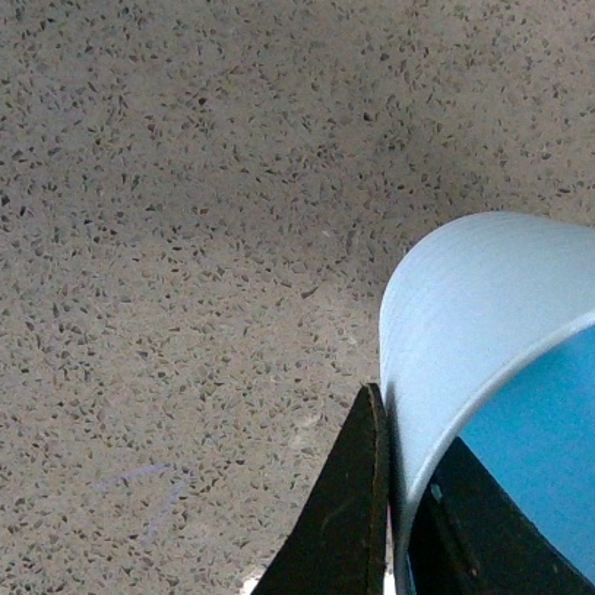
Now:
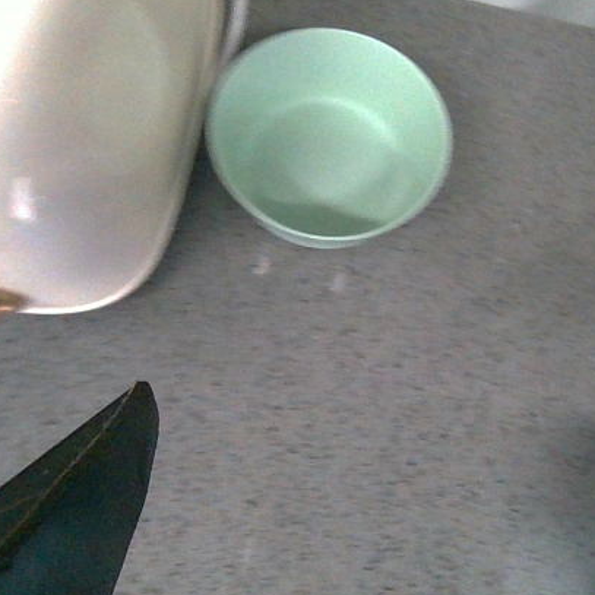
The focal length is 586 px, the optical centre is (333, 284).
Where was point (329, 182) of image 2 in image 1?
out of view
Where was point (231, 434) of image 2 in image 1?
out of view
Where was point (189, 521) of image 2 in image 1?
out of view
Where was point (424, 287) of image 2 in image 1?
out of view
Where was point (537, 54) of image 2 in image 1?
out of view
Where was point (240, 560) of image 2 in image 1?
out of view
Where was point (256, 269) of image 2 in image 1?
out of view
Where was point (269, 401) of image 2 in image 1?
out of view
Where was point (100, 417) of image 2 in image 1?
on the gripper
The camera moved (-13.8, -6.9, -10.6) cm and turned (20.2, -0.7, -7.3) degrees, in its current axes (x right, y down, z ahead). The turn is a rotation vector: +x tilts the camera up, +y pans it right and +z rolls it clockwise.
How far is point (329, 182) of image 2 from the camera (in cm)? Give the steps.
Same point in image 1: out of view, so can't triangulate
Depth by eye ≈ 33.4 cm
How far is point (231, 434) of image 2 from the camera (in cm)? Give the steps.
Same point in image 1: out of view, so can't triangulate
Depth by eye ≈ 28.7 cm
